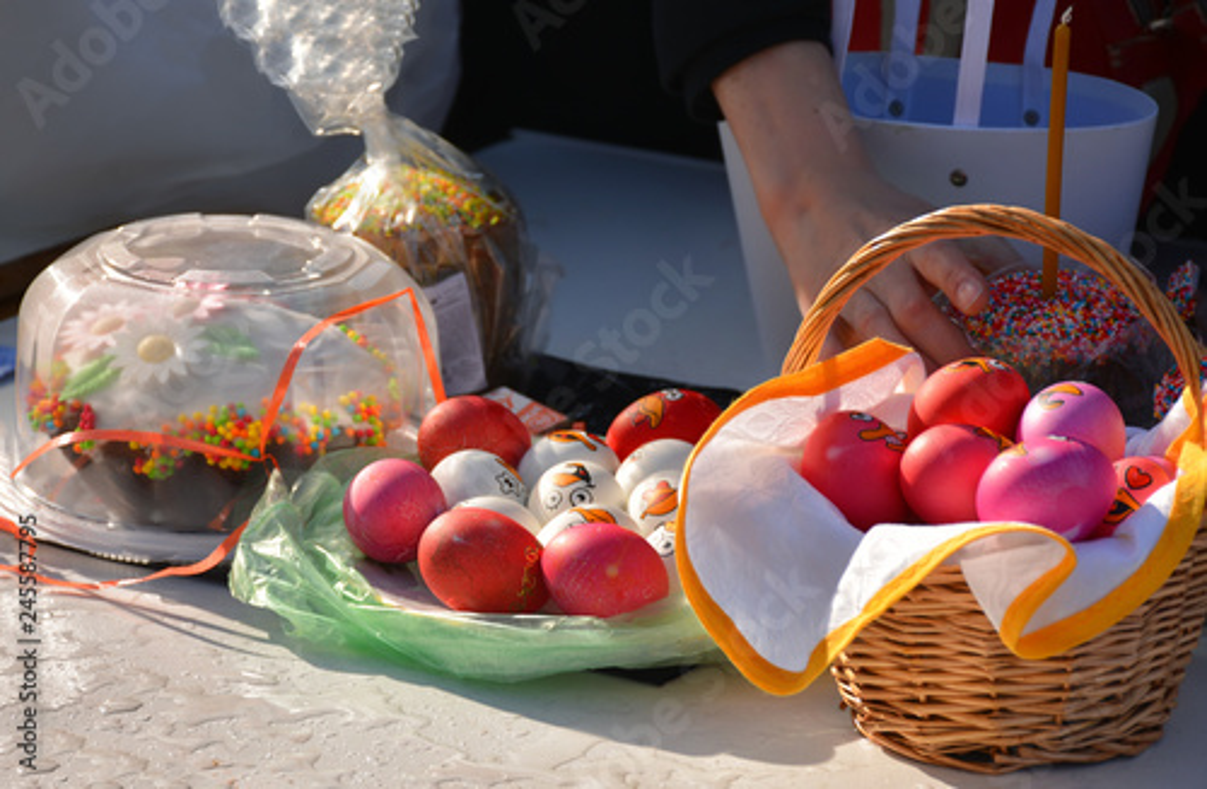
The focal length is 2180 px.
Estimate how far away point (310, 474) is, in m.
1.090
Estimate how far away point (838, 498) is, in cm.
93.1
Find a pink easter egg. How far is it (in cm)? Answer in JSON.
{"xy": [1048, 486], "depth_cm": 87.7}
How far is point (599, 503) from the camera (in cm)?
104.5
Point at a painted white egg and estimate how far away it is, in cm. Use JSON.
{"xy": [585, 517], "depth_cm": 101.1}
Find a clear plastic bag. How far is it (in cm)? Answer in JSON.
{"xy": [404, 609], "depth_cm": 98.7}
